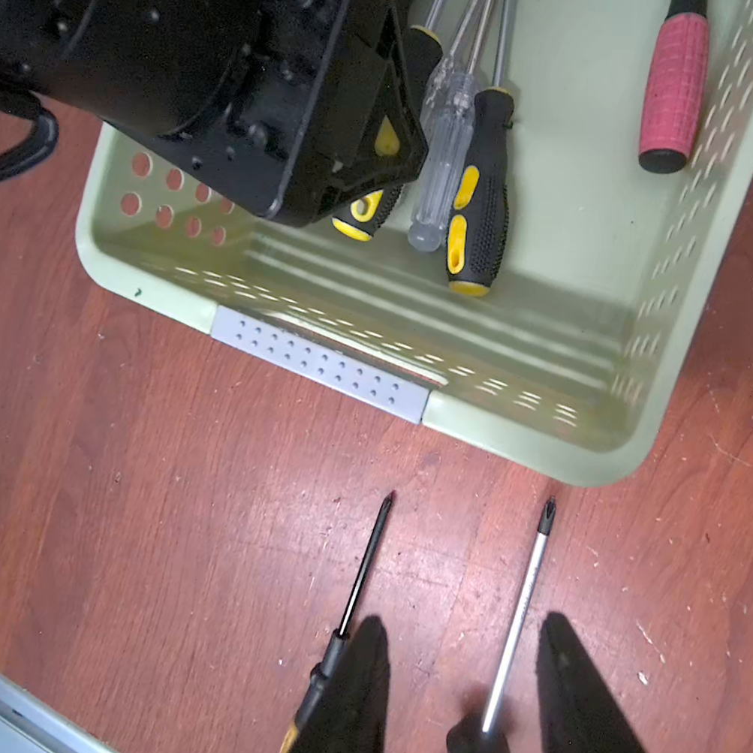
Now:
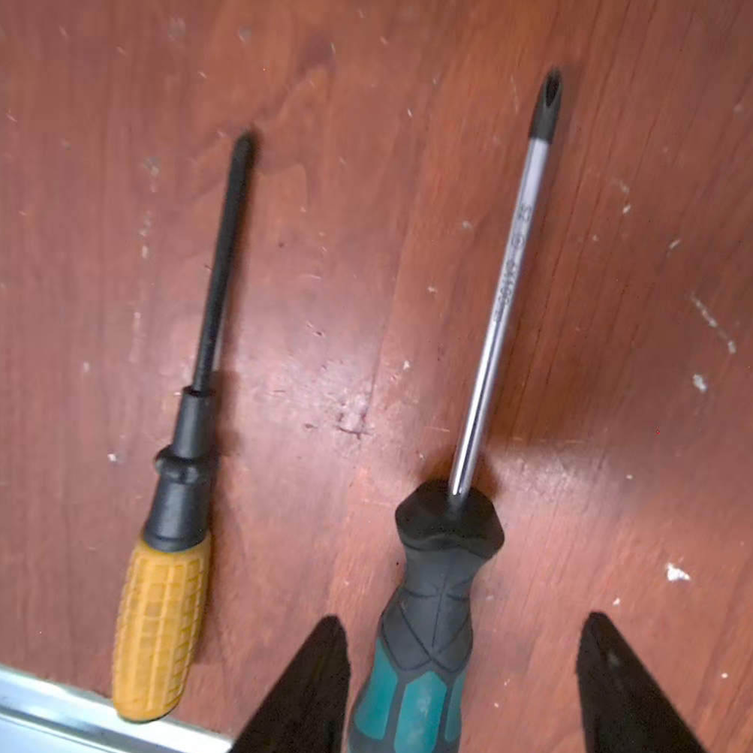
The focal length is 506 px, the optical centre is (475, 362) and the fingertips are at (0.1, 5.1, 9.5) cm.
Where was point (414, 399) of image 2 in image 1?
[464, 657]
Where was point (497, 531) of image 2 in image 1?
out of view
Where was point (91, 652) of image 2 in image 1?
out of view
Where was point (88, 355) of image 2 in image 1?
[281, 597]
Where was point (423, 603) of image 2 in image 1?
out of view
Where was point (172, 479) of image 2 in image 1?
[317, 687]
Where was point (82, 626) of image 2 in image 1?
out of view
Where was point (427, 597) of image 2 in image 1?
out of view
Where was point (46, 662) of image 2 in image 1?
out of view
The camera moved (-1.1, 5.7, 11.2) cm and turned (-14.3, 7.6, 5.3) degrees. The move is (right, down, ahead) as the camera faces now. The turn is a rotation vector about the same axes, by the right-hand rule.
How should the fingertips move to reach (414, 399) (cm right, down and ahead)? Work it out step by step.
In image 1: (464, 657)
Lens distortion: small, but non-square pixels can throw off triangulation
Depth by eye ≈ 14.2 cm
Right of the camera = (x − centre x) × depth / focal length = (414 − 475) × 14.2 / 506 = -1.7 cm
Down from the camera = (y − centre y) × depth / focal length = (399 − 362) × 14.2 / 506 = 1.0 cm
Offset = (right, down, depth) − fingertips = (-1.7, 1.0, 14.2) − (0.1, 5.1, 9.5) = (-1.8, -4.1, 4.7) cm
Between the fingers? no
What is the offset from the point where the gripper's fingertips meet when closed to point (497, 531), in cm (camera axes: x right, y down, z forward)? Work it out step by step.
In image 1: out of view, so can't triangulate
Depth by eye ≈ 13.3 cm
Right of the camera ≈ 0.6 cm
Down from the camera ≈ 4.2 cm
Offset = (right, down, depth) − fingertips = (0.6, 4.2, 13.3) − (0.1, 5.1, 9.5) = (0.5, -0.9, 3.8) cm
Between the fingers? no
